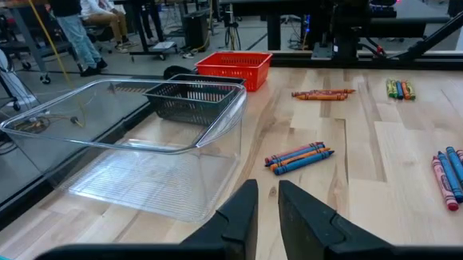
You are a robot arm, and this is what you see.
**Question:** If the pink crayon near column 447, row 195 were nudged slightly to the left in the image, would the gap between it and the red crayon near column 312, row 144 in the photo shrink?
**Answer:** yes

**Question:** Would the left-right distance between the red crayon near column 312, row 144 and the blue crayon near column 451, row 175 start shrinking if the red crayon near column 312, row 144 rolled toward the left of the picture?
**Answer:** no

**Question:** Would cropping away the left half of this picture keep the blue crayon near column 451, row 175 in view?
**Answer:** yes

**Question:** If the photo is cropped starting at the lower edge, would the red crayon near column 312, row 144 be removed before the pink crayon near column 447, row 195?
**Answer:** no

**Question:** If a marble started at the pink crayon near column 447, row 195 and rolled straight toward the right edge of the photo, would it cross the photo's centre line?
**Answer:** no

